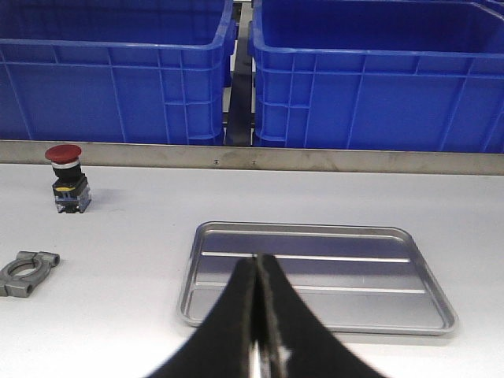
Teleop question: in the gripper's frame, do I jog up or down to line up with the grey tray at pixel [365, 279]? down
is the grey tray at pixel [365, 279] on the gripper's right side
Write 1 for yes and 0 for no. 1
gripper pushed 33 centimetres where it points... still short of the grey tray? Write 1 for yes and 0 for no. 0
